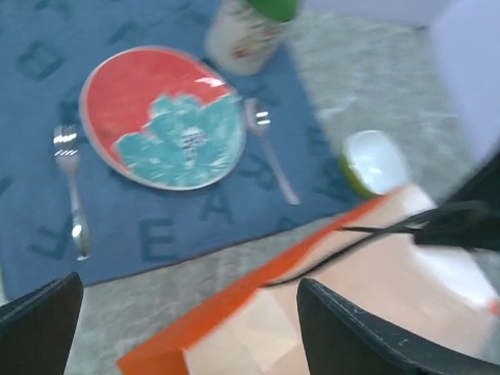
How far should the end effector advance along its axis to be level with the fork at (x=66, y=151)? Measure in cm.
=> 31.0 cm
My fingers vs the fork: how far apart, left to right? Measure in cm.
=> 16.6 cm to the left
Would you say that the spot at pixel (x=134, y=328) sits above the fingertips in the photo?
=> no
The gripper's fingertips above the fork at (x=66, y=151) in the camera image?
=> no
